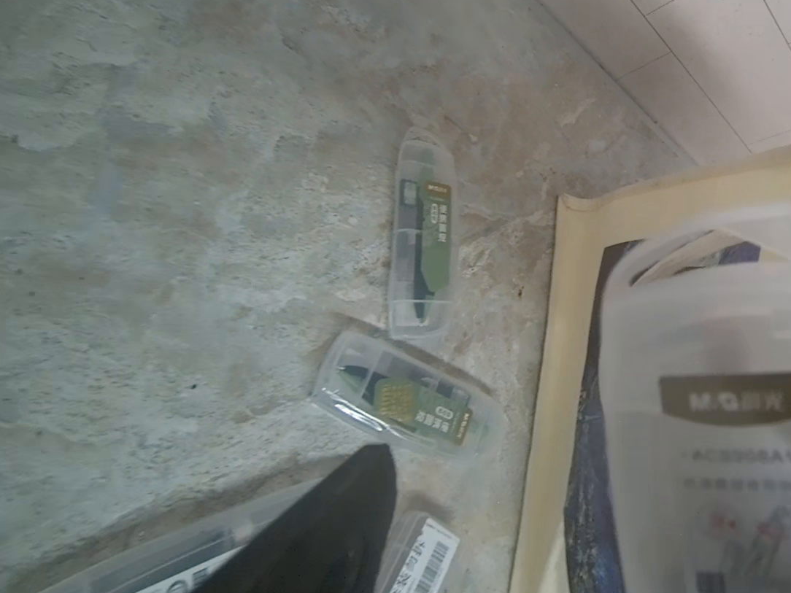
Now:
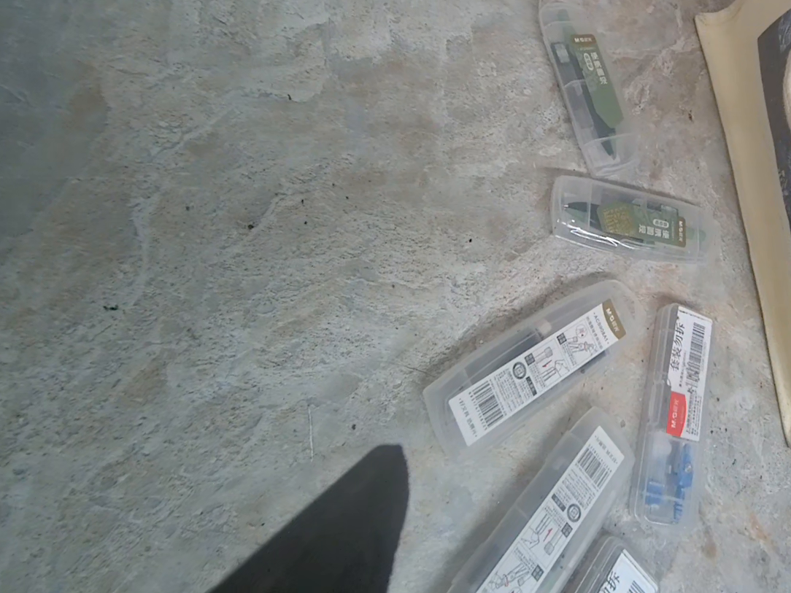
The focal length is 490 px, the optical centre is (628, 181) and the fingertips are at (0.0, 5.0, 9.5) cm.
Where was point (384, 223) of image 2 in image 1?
[72, 340]
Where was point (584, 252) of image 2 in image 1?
[341, 428]
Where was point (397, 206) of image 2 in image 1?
[105, 321]
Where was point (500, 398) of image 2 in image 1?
out of view
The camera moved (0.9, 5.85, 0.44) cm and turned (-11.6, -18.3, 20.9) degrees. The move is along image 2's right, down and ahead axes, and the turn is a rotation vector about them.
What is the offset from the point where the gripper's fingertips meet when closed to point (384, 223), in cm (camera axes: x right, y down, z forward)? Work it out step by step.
Same point in image 1: (72, 340)
Lens distortion: small
Without the rotation = (72, 340) rotated by (11.6, 18.3, -20.9) degrees = (408, 327)
Shift in y = 327 - 223 = 104 px
Pixels from centre = 327 - 181 = 146 px
Depth = (focal length * move down - pixels from centre * move ahead) / shift = (490 * 5.85 - 146 * 0.44) / 104 = (2866.5 - 64.24) / 104 = 2802.26 / 104 = 26.9 cm
Right of the camera = (x - centre x) * depth / focal length = (384 - 628) * 26.9 / 490 = -13.4 cm
Down from the camera = (y - centre y) * depth / focal length = (223 - 181) * 26.9 / 490 = 2.3 cm
From the fingertips = (right, down, depth) - fingertips = (-13.4, 2.3, 26.9) - (0.0, 5.0, 9.5) = (-13.4, -2.7, 17.4) cm
Is that point where the fingertips would close? no
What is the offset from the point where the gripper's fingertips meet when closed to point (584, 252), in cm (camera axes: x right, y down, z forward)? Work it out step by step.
Same point in image 1: (341, 428)
Lens distortion: small, but non-square pixels can throw off triangulation
Estimated depth: about 33.5 cm
Right of the camera: about -3.0 cm
Down from the camera: about 4.6 cm
From the fingertips = (right, down, depth) - fingertips = (-3.0, 4.6, 33.5) - (0.0, 5.0, 9.5) = (-3.0, -0.4, 24.0) cm
Is that point where the fingertips would close? no
